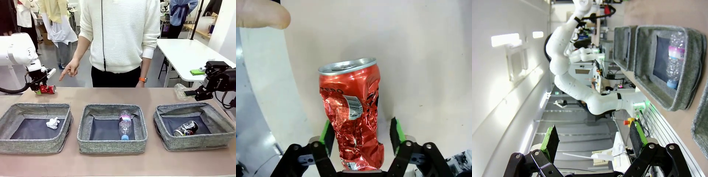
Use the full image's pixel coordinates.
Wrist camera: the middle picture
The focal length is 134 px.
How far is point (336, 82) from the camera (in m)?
0.102
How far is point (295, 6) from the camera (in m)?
0.116
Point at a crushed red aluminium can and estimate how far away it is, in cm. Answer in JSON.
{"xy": [351, 118], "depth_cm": 11.4}
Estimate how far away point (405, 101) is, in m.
0.150
